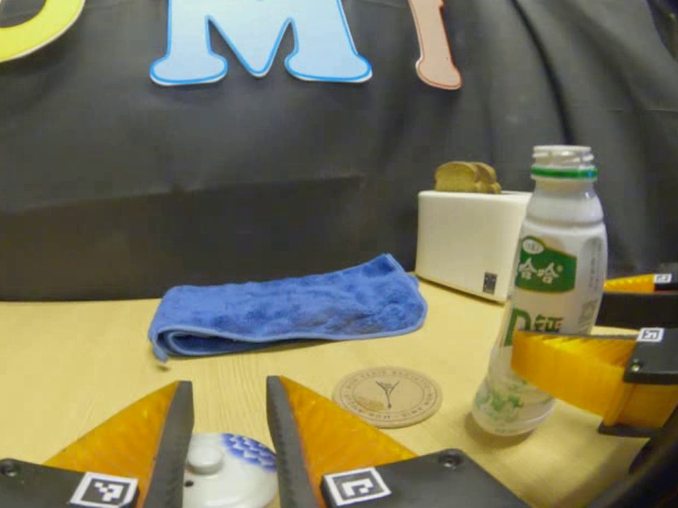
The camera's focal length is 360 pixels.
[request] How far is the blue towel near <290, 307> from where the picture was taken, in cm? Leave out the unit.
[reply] 40.8
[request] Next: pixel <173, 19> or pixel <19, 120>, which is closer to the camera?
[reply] pixel <19, 120>
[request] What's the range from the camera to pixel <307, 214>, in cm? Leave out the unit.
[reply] 57.3
